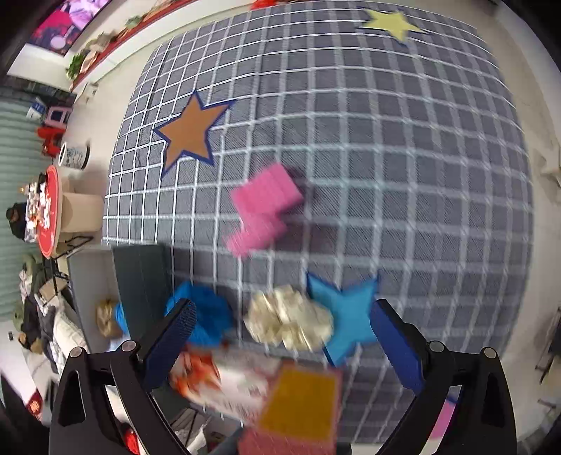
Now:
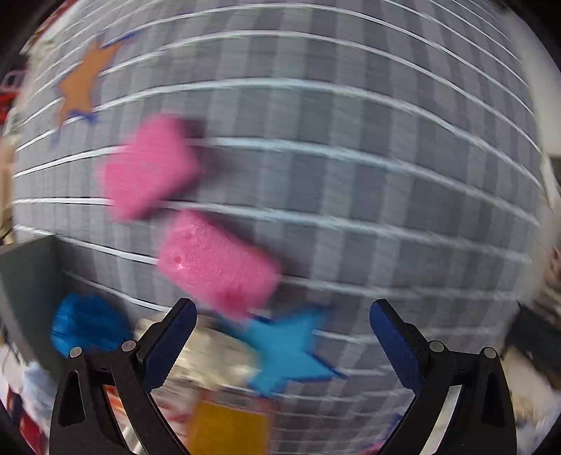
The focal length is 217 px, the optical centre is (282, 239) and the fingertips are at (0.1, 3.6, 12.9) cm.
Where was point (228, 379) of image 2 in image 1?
[312, 340]
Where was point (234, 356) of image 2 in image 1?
[319, 315]
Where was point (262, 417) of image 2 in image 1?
[335, 377]
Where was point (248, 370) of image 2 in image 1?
[328, 332]
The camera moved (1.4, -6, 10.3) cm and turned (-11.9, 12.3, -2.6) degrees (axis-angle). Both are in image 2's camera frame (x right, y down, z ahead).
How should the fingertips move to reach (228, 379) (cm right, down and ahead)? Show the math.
In image 1: (312, 340)
Lens distortion: too large to triangulate
Depth ≈ 16.0 cm
Right of the camera ≈ -4.9 cm
Down from the camera ≈ 12.6 cm
Offset = (right, down, depth) - fingertips = (-4.9, 12.6, 16.0) - (0.1, 3.6, 12.9) = (-5.0, 9.0, 3.1) cm
If I closed now, would that point be between the fingertips? no
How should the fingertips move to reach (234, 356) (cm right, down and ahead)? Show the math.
In image 1: (319, 315)
Lens distortion: too large to triangulate
Depth ≈ 15.2 cm
Right of the camera ≈ -3.9 cm
Down from the camera ≈ 9.4 cm
Offset = (right, down, depth) - fingertips = (-3.9, 9.4, 15.2) - (0.1, 3.6, 12.9) = (-4.0, 5.8, 2.3) cm
If I closed now, would that point be between the fingertips? no
